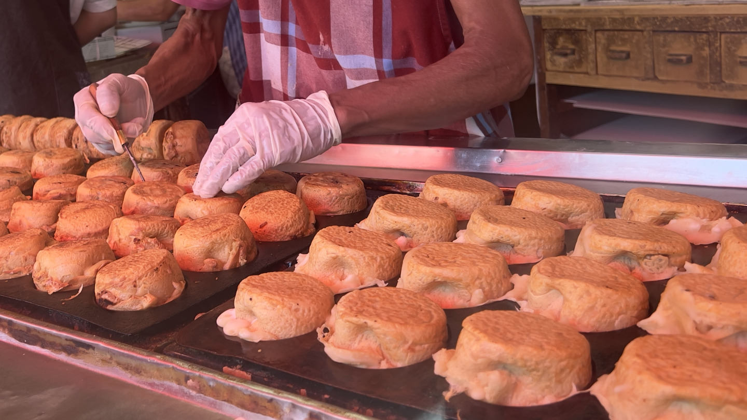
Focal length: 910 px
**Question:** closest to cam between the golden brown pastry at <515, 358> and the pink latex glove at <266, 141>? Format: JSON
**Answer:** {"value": "golden brown pastry"}

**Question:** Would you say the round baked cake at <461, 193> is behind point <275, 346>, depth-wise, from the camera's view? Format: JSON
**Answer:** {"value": true}

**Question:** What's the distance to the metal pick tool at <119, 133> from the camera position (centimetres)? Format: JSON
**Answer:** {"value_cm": 90.6}

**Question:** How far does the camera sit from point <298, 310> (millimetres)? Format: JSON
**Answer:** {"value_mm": 629}

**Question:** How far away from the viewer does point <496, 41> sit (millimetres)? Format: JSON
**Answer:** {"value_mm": 887}

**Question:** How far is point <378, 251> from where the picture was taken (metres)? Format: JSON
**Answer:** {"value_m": 0.684}

